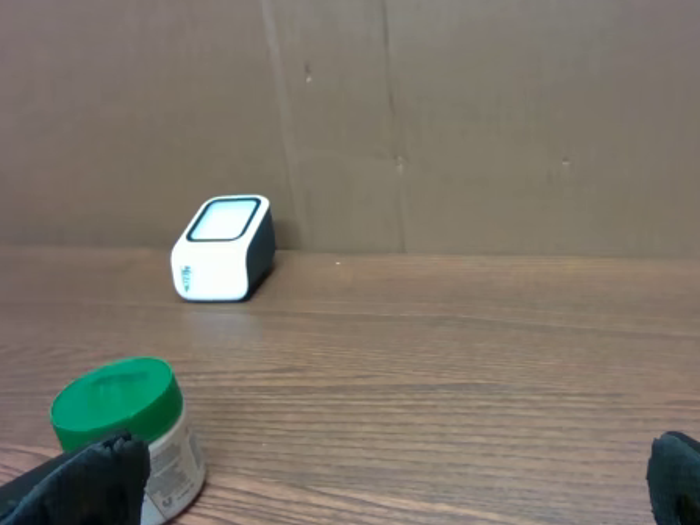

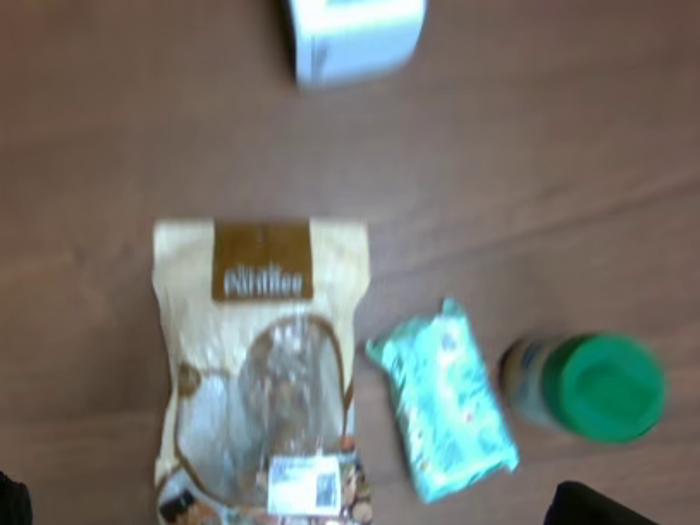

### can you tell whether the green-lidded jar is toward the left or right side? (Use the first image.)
Left.

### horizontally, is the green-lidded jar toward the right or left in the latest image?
Right.

